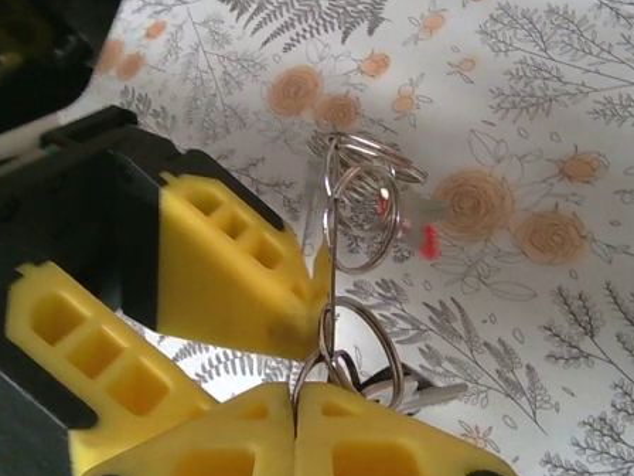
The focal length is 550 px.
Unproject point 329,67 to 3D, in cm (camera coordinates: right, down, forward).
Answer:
(0.8, -11.3, 36.0)

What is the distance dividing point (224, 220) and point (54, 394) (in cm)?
6.9

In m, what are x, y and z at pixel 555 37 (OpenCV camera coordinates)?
(0.130, -0.110, 0.301)

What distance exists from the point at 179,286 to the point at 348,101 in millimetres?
211

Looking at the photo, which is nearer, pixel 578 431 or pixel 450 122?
pixel 578 431

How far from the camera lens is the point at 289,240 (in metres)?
0.168

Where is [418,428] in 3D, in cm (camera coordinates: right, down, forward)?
(1.3, 2.5, 7.6)

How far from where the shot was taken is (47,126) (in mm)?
163

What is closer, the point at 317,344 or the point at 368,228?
the point at 317,344

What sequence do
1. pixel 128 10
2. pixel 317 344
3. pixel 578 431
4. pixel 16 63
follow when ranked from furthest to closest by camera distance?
pixel 128 10 > pixel 578 431 > pixel 317 344 > pixel 16 63

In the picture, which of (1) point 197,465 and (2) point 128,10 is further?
(2) point 128,10

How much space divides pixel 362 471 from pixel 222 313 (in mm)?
97

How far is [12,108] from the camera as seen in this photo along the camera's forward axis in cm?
11.8

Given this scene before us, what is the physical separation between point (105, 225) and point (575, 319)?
19.8 cm

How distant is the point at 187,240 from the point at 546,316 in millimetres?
172

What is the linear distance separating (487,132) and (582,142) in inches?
1.82

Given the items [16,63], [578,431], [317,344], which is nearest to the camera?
[16,63]

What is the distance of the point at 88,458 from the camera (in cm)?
10.4

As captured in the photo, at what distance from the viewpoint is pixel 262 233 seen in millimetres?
163

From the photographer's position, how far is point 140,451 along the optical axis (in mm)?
70

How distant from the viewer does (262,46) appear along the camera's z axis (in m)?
0.395

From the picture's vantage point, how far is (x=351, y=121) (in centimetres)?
33.7

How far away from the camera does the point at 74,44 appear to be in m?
0.119
